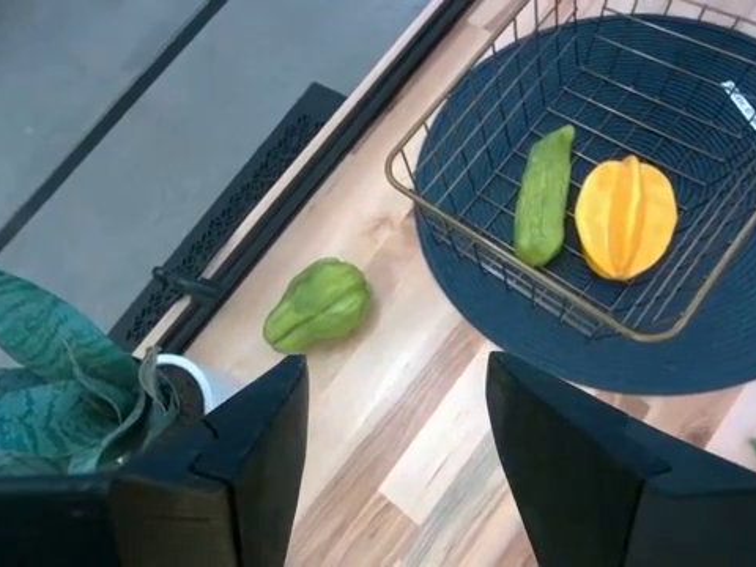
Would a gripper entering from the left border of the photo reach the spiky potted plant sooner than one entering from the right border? yes
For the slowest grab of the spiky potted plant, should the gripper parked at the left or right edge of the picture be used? right
